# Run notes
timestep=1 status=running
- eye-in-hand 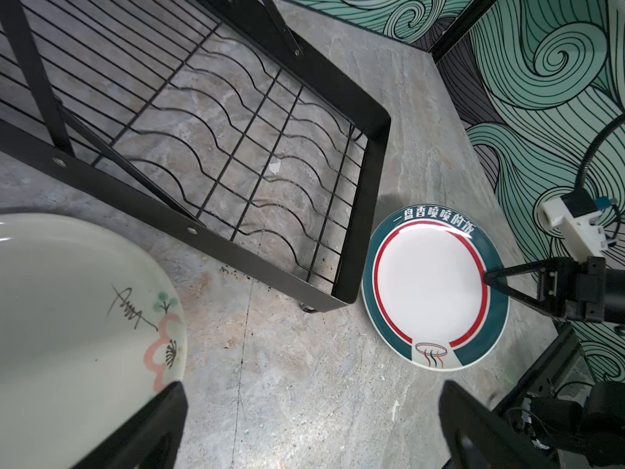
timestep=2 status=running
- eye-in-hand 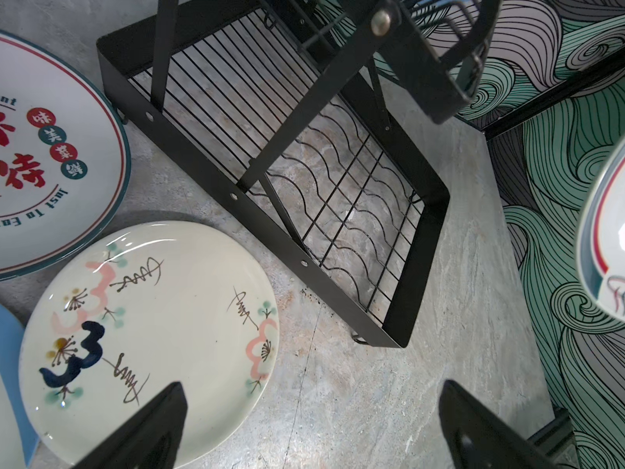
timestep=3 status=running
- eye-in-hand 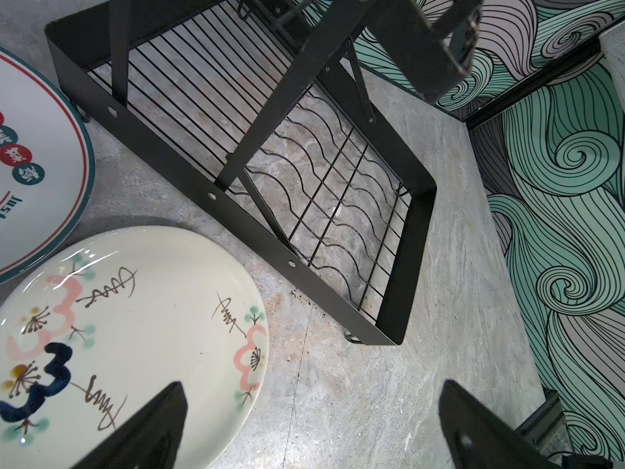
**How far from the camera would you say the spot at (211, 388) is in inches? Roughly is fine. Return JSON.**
{"result_in": 10}

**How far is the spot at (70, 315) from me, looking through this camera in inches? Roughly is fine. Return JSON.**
{"result_in": 8}

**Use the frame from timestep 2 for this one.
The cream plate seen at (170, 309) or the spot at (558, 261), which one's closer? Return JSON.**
{"result": "cream plate seen at (170, 309)"}

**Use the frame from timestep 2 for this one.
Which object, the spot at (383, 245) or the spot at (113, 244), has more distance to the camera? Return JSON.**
{"result": "spot at (383, 245)"}

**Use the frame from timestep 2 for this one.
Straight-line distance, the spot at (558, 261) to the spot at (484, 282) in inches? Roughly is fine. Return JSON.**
{"result_in": 11}

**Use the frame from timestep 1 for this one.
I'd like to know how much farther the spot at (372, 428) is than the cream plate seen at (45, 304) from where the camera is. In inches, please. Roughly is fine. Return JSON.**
{"result_in": 4}

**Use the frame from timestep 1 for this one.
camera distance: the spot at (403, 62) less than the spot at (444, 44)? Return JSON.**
{"result": true}

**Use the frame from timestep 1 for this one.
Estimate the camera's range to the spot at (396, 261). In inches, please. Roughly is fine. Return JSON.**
{"result_in": 14}

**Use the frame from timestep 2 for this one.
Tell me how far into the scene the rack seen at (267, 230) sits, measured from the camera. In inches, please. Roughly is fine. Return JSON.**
{"result_in": 11}

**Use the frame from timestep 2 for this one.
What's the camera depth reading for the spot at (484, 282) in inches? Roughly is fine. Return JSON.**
{"result_in": 23}

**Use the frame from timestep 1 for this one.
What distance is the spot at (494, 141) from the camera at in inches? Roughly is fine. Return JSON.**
{"result_in": 27}

